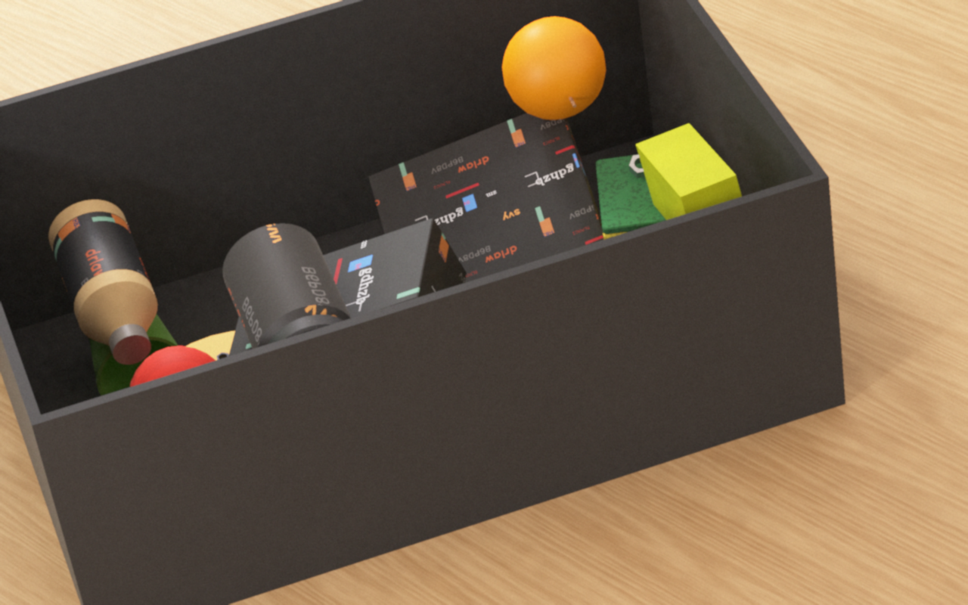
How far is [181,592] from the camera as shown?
2.367m

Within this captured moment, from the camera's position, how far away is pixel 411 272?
238.1 centimetres

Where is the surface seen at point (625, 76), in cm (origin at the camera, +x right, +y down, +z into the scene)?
(12.0, -19.1, 272.3)

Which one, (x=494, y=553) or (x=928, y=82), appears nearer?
(x=494, y=553)

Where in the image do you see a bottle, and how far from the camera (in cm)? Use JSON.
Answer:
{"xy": [104, 277], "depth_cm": 248.6}

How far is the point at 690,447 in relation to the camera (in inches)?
96.36

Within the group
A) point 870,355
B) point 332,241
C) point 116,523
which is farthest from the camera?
point 332,241

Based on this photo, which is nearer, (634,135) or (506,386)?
(506,386)

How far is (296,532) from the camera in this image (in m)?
2.369

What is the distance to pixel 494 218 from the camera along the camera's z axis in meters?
2.540

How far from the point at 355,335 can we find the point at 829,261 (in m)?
0.366

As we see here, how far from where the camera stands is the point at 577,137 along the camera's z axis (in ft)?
9.000

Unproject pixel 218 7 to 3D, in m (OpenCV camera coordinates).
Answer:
(-0.248, -0.276, 3.013)

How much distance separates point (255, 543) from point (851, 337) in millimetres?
510

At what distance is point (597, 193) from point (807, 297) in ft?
1.178

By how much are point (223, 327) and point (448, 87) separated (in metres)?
0.273

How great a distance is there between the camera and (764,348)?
241.3 cm

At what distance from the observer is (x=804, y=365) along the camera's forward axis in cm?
243.7
